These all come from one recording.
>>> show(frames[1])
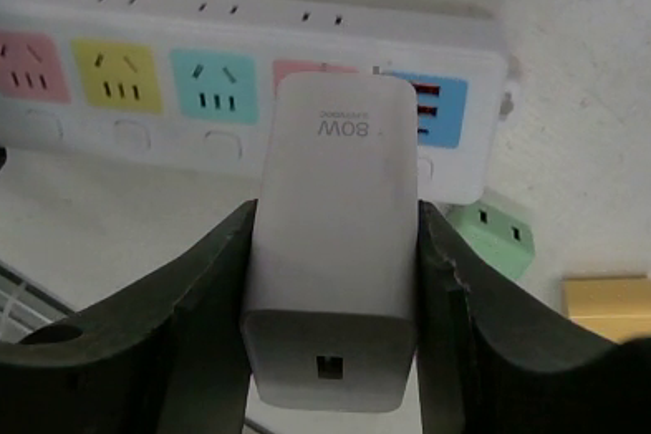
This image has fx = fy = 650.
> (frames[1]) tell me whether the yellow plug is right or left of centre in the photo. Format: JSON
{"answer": "right"}
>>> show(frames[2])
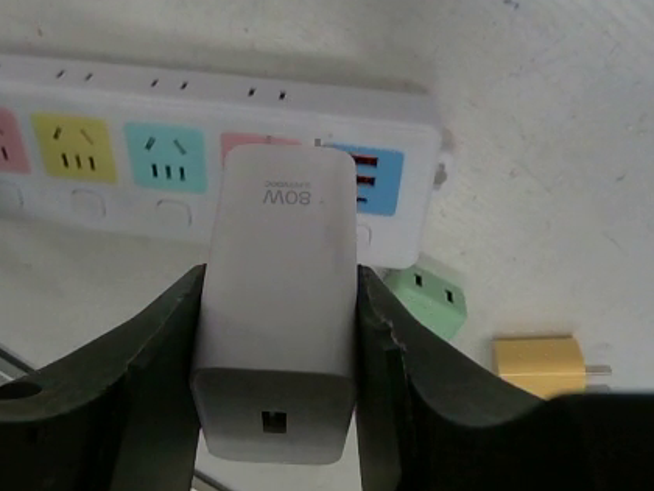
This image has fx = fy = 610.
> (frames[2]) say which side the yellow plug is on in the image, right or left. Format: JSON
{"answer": "right"}
